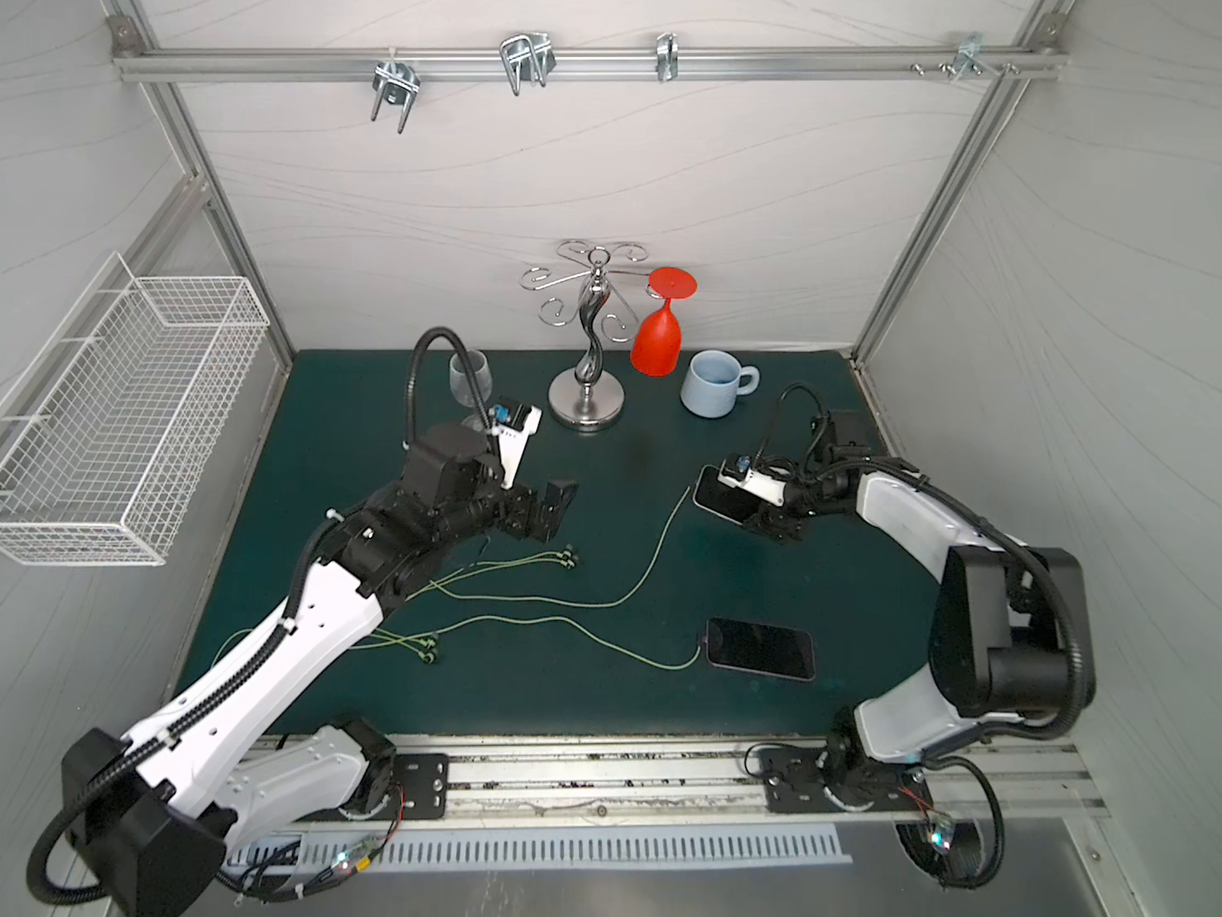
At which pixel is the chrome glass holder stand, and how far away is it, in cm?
(590, 399), 115.8 cm
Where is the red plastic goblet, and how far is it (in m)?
(657, 337), 0.993 m
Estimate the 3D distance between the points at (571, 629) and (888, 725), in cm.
41.4
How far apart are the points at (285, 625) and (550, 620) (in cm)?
49.1
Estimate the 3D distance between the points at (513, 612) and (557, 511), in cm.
33.2
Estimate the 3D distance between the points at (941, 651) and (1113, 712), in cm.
45.2
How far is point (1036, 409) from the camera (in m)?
0.833
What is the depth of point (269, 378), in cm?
122.4
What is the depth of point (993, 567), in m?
0.473
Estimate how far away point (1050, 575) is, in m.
0.470
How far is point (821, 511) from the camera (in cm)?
78.5
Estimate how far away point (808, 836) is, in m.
0.725
